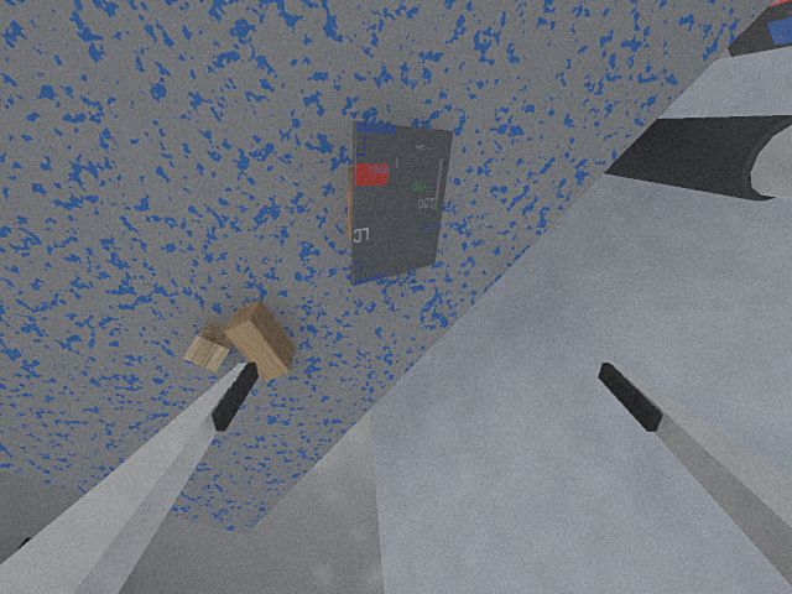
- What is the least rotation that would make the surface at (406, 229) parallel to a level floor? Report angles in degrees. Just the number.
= 34
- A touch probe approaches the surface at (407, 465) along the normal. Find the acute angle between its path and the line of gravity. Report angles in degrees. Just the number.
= 90
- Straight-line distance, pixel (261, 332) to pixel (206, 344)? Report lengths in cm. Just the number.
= 7
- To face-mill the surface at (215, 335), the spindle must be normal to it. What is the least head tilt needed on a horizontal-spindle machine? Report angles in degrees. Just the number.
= 1
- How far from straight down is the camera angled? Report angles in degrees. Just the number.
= 28
